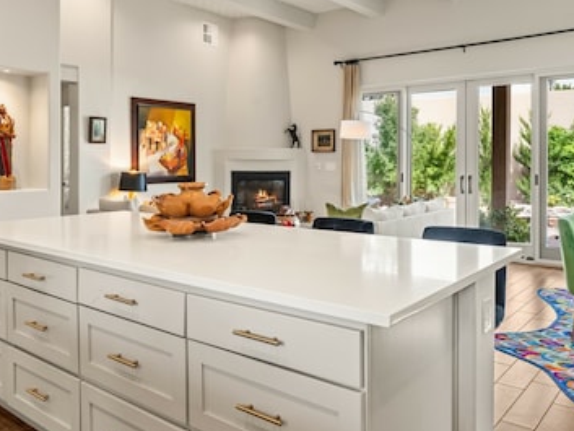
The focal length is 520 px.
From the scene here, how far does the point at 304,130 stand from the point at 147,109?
2.43m

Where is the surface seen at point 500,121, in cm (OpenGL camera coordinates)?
(261, 118, -651)

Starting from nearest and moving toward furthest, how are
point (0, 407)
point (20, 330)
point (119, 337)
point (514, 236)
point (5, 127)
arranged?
point (119, 337)
point (20, 330)
point (0, 407)
point (5, 127)
point (514, 236)

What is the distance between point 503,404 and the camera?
2768 mm

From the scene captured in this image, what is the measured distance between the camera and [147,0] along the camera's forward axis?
669 centimetres

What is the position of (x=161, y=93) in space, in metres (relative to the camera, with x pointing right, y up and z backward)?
(-1.74, 1.70, -6.99)

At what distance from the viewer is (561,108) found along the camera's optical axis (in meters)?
6.12

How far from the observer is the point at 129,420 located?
1742 mm

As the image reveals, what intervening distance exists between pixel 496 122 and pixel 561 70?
36.1 inches

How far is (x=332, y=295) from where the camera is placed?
50.0 inches

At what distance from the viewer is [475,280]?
5.11 feet

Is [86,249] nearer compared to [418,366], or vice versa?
[418,366]

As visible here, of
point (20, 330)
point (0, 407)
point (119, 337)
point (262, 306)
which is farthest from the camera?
point (0, 407)

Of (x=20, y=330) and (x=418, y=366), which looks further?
(x=20, y=330)

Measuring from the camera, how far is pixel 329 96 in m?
7.65

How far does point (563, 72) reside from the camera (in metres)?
5.96

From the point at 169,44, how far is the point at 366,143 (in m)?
3.16

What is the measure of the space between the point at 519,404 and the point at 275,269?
6.11 feet

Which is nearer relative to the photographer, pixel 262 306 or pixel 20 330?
pixel 262 306

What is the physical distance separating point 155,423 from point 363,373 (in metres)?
0.79

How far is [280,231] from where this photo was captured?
7.82 feet

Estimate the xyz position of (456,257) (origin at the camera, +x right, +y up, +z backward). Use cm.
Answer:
(54, -13, -174)

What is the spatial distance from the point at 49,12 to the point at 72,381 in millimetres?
3694
